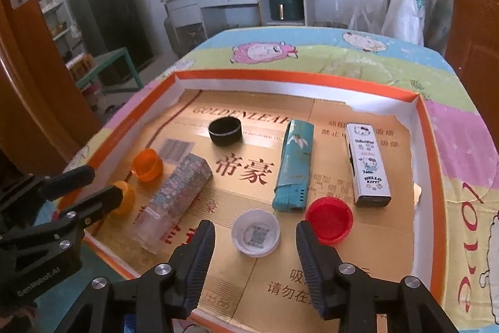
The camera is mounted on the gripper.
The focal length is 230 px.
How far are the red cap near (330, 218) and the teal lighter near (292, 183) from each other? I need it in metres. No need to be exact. Taking depth into account, the red cap near (330, 218) and the teal lighter near (292, 183) are 0.03 metres apart.
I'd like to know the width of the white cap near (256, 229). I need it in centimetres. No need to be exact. The estimated width of the white cap near (256, 229) is 3 centimetres.
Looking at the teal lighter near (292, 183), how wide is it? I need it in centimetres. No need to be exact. The real width of the teal lighter near (292, 183) is roughly 2 centimetres.
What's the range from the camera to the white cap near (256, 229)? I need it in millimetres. From where the picture was taken, the white cap near (256, 229) is about 143 millimetres away.
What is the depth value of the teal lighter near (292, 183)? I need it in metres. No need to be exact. The depth of the teal lighter near (292, 183) is 0.15 metres.
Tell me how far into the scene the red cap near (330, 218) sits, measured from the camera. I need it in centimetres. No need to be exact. The distance from the camera to the red cap near (330, 218) is 14 centimetres.
